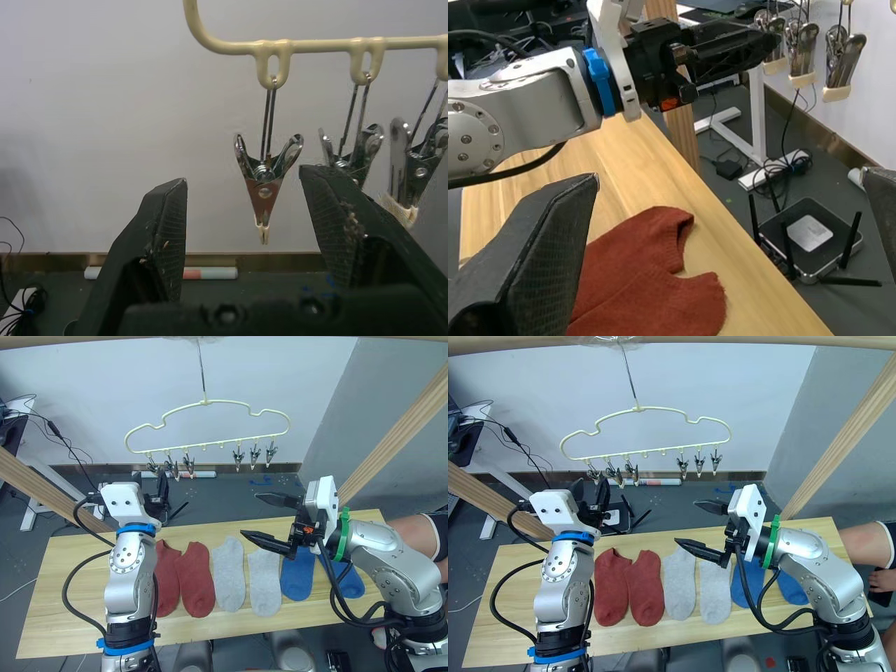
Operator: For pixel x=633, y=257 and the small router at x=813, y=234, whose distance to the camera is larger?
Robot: The small router at x=813, y=234.
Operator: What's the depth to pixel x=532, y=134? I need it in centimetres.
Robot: About 25.1 cm.
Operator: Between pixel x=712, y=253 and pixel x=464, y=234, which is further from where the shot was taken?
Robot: Pixel x=464, y=234.
